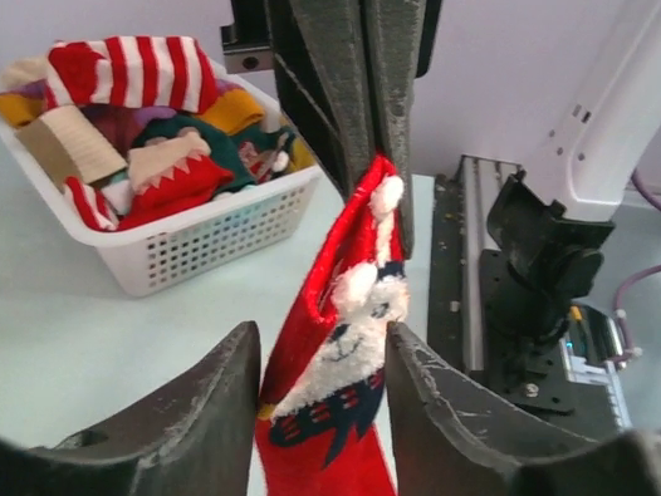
If this image were split down the middle into two tiles, which tile would hold the sock at (120, 70), left or right?
=> Left.
Want the sock at (120, 70) closer to the image centre? Push it from which side, left or right?
=> Left.
